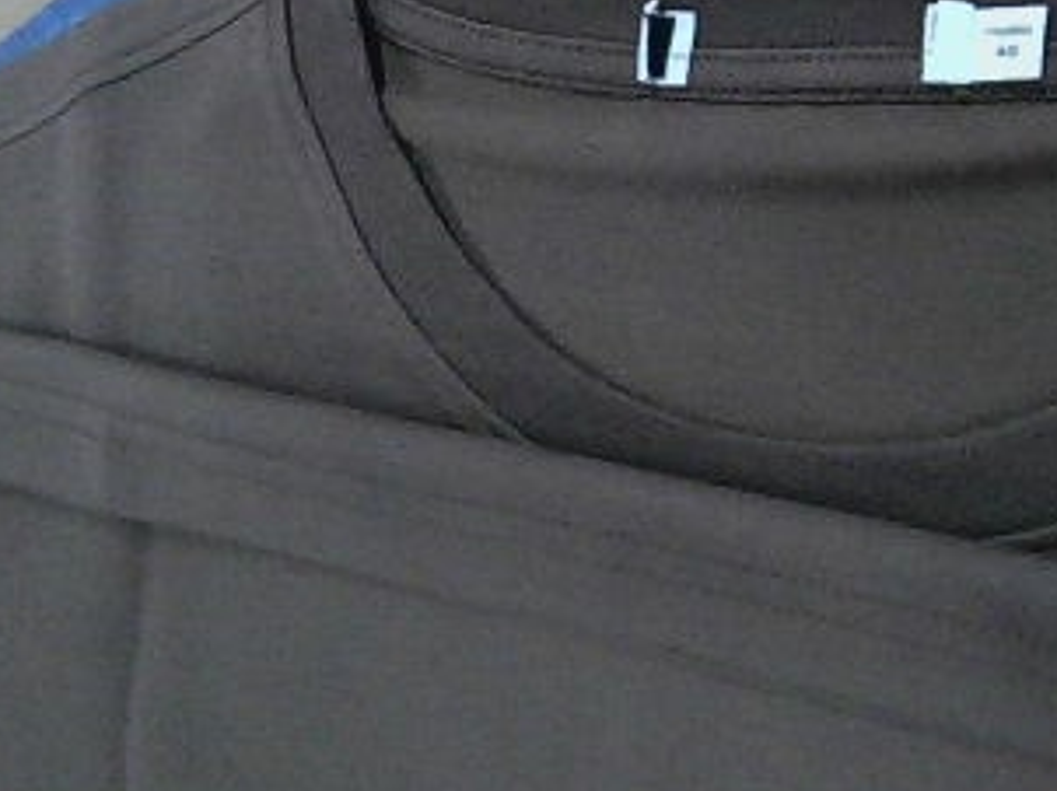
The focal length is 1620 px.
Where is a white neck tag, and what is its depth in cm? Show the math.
Location: (974, 47)
Opposite edges: (925, 40), (1044, 40)
Apparent size = 1044 - 925 = 119 px
Physical size: about 1.9 cm
Distance = focal length * physical size / apparent size = 1620 * 1.9 / 119 = 25.9 cm
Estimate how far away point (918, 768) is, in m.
0.27
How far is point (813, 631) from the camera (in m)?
0.27
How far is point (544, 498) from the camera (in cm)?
28.8
